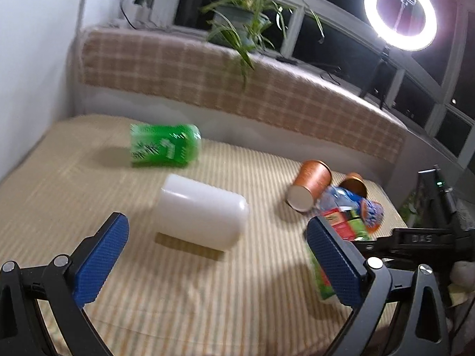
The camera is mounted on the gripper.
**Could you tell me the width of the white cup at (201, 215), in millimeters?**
For the white cup at (201, 215), the width is 69 mm.

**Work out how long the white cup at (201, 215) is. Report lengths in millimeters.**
Physically, the white cup at (201, 215) is about 98 mm in length.

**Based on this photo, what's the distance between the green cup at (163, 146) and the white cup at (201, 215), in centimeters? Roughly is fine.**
distance from the green cup at (163, 146) to the white cup at (201, 215) is roughly 16 cm

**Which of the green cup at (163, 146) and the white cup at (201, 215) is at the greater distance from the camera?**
When the green cup at (163, 146) and the white cup at (201, 215) are compared by camera distance, the farther is the green cup.

